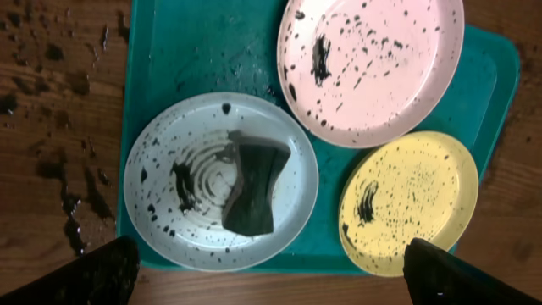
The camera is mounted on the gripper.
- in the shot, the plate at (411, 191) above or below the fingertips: Above.
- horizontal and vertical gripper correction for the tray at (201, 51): Left: 6.3 centimetres, up: 4.6 centimetres.
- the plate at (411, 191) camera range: 33.6 centimetres.
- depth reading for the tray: 24.7 centimetres.
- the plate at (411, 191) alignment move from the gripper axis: Right: 17.1 centimetres, down: 11.9 centimetres.
